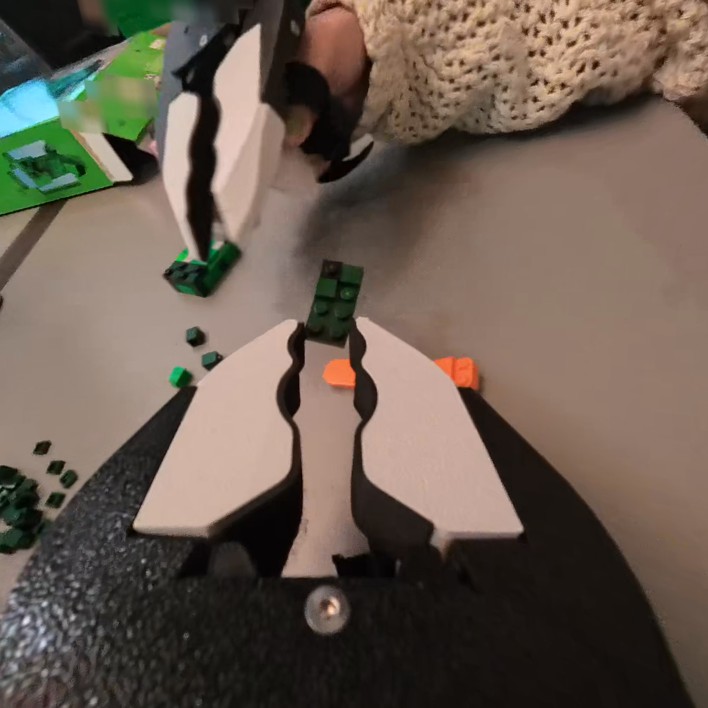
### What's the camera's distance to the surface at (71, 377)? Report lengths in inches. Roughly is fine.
roughly 10 inches

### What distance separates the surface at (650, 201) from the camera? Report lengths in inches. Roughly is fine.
roughly 8 inches

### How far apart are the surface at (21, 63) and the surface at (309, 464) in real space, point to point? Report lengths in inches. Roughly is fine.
roughly 169 inches

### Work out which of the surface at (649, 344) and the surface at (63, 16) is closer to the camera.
the surface at (649, 344)

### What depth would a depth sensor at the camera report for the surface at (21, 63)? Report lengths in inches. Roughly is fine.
roughly 106 inches

